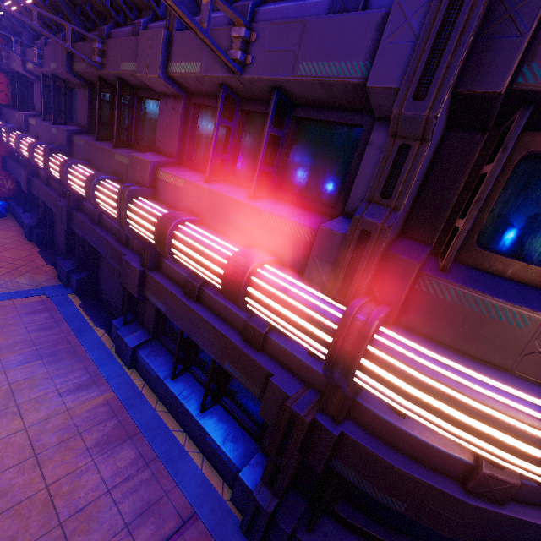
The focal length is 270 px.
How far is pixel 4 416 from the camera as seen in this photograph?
550cm

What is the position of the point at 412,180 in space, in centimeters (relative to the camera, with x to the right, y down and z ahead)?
(140, -88, 265)

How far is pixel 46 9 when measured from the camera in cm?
806

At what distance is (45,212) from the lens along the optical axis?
1257 cm

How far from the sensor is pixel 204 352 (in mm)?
6555

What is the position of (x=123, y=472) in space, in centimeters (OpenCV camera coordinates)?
(-278, 384, 513)

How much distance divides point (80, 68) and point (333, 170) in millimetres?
8028

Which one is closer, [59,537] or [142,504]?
[59,537]

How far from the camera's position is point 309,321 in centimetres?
311

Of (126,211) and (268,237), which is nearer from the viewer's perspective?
(268,237)

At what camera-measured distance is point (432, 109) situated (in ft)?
7.76

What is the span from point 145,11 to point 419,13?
245 inches

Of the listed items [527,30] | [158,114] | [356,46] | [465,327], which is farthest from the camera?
[158,114]

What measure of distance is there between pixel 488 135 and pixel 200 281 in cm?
491

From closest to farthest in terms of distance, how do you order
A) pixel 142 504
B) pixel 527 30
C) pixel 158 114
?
pixel 527 30
pixel 142 504
pixel 158 114

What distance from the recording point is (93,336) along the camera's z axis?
8125 mm

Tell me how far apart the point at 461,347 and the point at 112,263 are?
7.98m

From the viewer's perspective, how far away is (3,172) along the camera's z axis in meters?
14.7

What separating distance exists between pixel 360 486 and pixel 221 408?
3.35m

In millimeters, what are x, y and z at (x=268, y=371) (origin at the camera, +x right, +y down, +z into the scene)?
(-34, 1621, 4340)

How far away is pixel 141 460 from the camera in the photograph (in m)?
5.41

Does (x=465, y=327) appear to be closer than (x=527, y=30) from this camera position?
No

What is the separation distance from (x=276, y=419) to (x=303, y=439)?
0.53 m
